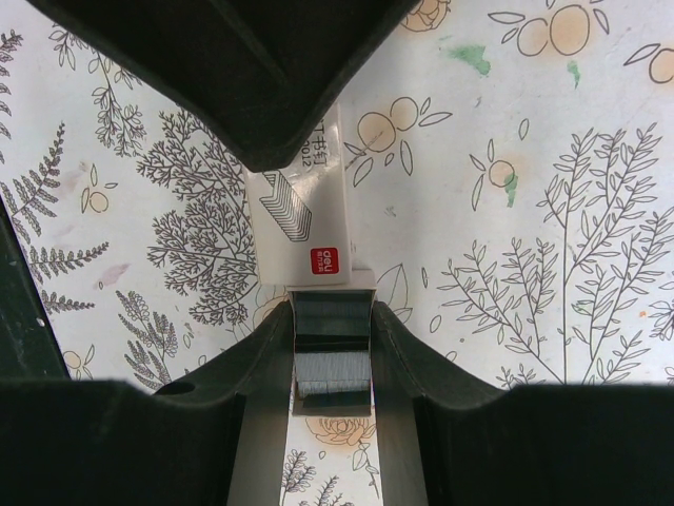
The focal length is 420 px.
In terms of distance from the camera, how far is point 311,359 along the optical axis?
0.472 feet

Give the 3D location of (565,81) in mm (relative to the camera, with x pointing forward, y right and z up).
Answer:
(121, 67, 52)

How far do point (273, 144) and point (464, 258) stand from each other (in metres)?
0.076

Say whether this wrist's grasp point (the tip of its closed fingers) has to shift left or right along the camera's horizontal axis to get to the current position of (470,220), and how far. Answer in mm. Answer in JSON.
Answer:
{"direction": "right", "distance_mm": 46}

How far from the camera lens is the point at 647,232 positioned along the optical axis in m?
0.133

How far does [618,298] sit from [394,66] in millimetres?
109

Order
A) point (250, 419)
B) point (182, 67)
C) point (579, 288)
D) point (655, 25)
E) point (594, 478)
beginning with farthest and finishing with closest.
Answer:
point (579, 288) > point (655, 25) > point (182, 67) > point (250, 419) > point (594, 478)

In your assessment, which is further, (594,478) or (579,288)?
(579,288)

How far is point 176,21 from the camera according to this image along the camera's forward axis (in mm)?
76

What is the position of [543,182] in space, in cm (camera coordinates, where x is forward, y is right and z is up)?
(13.1, 6.6, 2.4)

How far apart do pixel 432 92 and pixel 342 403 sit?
0.109 m

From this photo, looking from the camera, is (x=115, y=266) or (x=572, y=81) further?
(x=115, y=266)

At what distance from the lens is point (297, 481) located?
18.5cm

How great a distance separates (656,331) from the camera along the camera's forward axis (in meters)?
0.144

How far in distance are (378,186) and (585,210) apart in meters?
0.067

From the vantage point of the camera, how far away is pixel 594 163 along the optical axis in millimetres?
128

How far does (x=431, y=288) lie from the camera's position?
147mm

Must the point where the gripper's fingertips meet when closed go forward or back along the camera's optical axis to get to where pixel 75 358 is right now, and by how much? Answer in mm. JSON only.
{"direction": "forward", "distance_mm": 25}

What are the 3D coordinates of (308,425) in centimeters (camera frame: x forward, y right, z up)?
(17.4, -1.2, -7.1)

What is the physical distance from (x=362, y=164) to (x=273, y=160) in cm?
3.4

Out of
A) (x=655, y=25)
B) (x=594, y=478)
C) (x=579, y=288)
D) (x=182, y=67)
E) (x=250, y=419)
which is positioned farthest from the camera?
(x=579, y=288)

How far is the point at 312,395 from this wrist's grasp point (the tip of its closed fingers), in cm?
3.2

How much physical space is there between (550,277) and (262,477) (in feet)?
0.373

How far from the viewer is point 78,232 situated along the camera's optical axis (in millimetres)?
154

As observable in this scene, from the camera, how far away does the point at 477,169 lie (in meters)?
0.132

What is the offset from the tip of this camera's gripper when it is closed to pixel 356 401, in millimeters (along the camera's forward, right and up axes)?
(0, 8, -33)

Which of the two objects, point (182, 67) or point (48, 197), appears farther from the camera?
point (48, 197)
